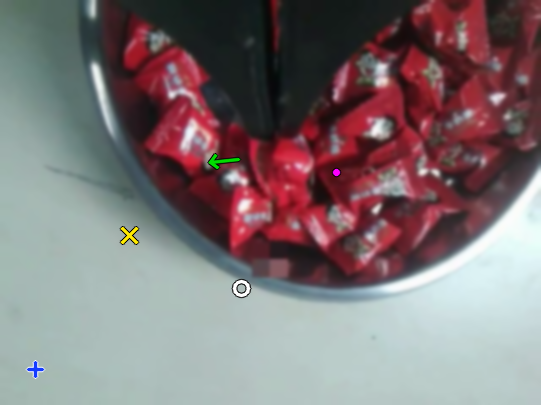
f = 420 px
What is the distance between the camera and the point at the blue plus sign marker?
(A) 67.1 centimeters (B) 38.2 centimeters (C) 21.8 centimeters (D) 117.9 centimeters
C
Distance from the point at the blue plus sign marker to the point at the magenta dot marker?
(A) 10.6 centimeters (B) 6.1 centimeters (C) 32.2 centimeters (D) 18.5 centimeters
D
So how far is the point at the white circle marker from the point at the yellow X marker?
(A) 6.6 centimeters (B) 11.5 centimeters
A
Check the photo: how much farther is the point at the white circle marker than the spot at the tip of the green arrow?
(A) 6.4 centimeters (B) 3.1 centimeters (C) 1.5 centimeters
B
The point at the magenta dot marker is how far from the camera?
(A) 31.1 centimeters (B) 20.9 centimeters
B
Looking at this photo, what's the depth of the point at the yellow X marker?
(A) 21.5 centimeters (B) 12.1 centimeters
A
